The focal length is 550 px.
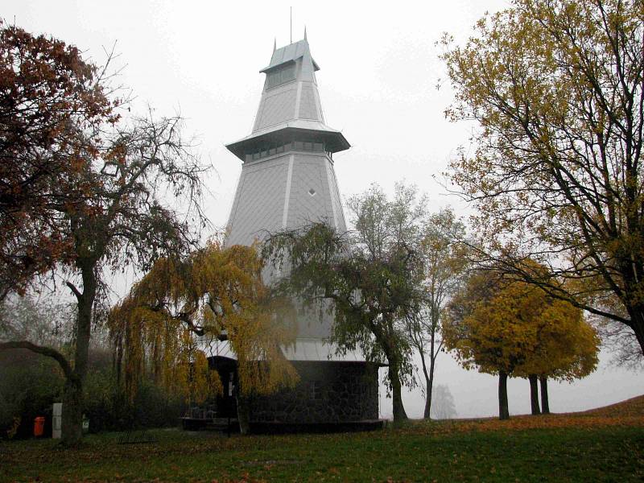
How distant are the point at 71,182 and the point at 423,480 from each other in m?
6.49

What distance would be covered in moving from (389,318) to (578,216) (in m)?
7.39

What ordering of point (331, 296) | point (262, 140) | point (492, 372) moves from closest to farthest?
point (331, 296)
point (492, 372)
point (262, 140)

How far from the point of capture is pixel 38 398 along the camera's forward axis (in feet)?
63.7

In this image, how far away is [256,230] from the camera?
2355 centimetres

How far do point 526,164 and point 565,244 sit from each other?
162 cm

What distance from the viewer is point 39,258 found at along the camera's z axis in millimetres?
7520

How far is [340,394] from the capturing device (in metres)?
19.0

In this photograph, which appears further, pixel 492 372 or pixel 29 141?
pixel 492 372

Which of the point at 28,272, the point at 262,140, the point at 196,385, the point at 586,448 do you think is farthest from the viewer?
the point at 262,140

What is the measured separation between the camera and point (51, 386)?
19.8 m

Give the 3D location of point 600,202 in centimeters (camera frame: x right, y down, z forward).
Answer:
(503, -70, 991)

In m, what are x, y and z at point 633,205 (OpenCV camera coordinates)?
(4.88, -0.56, 8.60)

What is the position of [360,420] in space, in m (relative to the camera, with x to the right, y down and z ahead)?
(1.32, 6.20, 19.00)

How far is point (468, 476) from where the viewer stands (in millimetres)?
7980

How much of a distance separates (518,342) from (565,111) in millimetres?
11722

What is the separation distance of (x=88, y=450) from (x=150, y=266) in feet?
17.2

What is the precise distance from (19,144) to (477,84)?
7582 millimetres

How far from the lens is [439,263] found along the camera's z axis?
64.0ft

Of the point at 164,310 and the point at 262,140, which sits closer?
the point at 164,310

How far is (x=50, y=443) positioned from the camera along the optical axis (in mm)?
15938

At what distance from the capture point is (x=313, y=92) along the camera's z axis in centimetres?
2686
